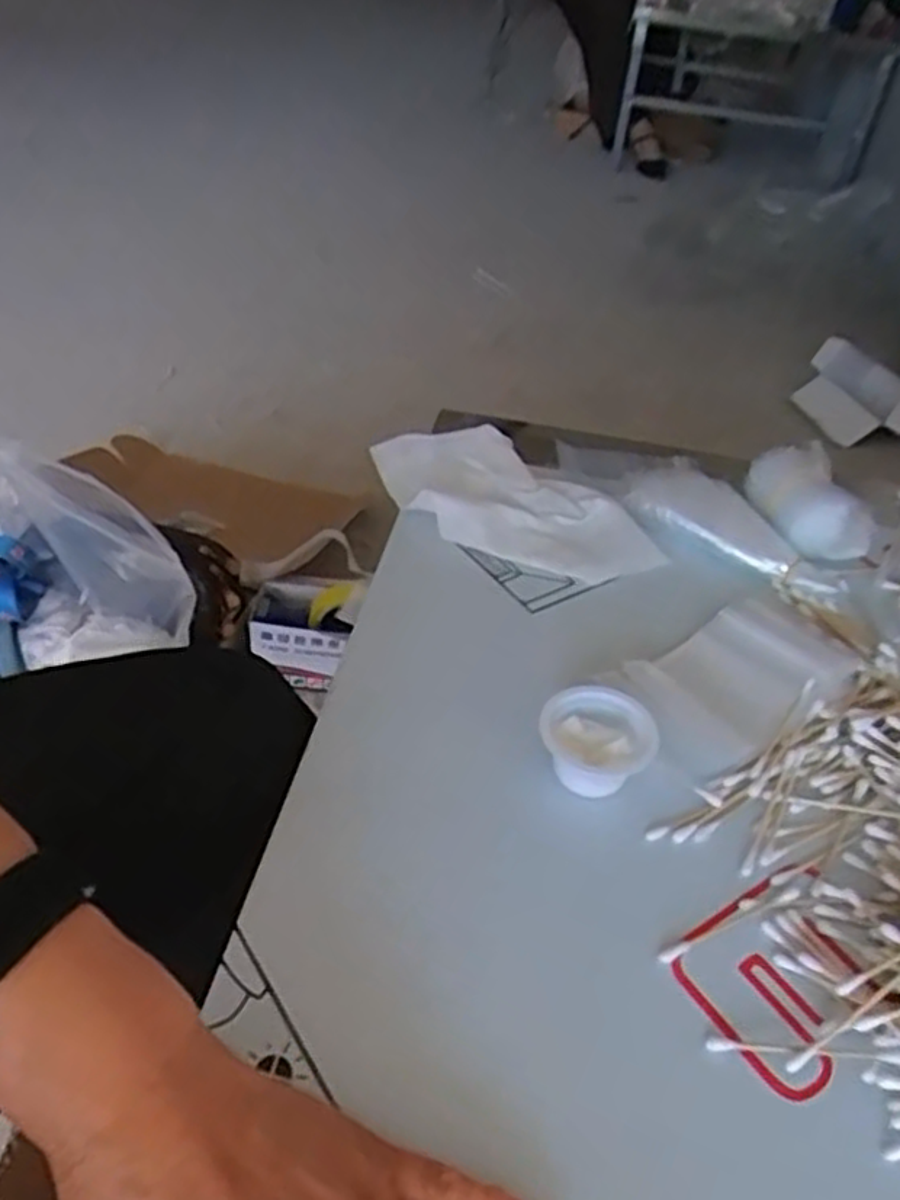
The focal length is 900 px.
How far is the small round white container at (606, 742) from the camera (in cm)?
43.2
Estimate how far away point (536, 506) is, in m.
0.570
